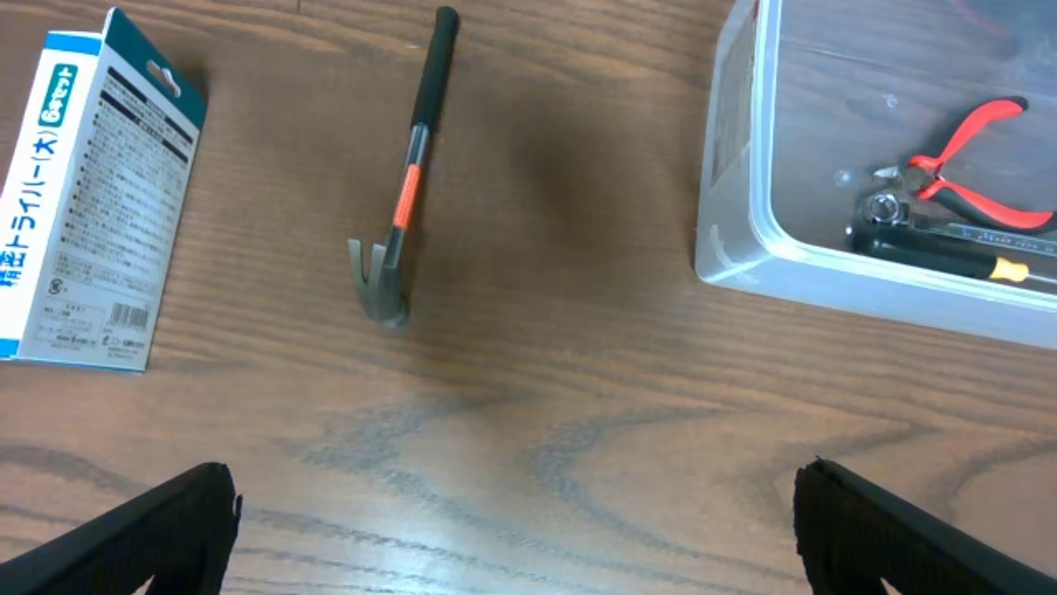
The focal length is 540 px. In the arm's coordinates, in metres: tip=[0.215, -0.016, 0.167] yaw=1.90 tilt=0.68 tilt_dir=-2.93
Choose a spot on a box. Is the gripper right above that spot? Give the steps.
Box: at (116, 109)
Spot straight below the gripper: (497, 442)
Offset right in the picture ≈ -0.167 m
Offset up in the picture ≈ 0.138 m
Picture right, in the arm's axes = (cos(yaw), sin(yaw)) = (cos(1.90), sin(1.90)) = (-0.323, 0.946)
Picture up, in the arm's axes = (-sin(yaw), cos(yaw)) = (-0.946, -0.323)
Move = offset right × picture right + offset up × picture up = -0.167 × (-0.323, 0.946) + 0.138 × (-0.946, -0.323) = (-0.077, -0.203) m
Target = tip + move = (0.215, -0.016) + (-0.077, -0.203) = (0.138, -0.219) m
Distance to move = √((-0.077)² + (-0.203)²) = 0.217 m
Lined up (within 0.02 m)? 0.217 ≥ 0.02, so no
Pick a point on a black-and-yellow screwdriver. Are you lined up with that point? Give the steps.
Black-and-yellow screwdriver: at (889, 242)
Spot straight below the gripper: (497, 442)
Offset right in the picture ≈ 0.222 m
Offset up in the picture ≈ 0.110 m
Picture right, in the arm's axes = (cos(yaw), sin(yaw)) = (cos(1.90), sin(1.90)) = (-0.323, 0.946)
Picture up, in the arm's axes = (-sin(yaw), cos(yaw)) = (-0.946, -0.323)
Move = offset right × picture right + offset up × picture up = 0.222 × (-0.323, 0.946) + 0.110 × (-0.946, -0.323) = (-0.176, 0.174) m
Target = tip + move = (0.215, -0.016) + (-0.176, 0.174) = (0.039, 0.158) m
Distance to move = √((-0.176)² + 0.174²) = 0.247 m
Lined up (within 0.02 m)? 0.247 ≥ 0.02, so no
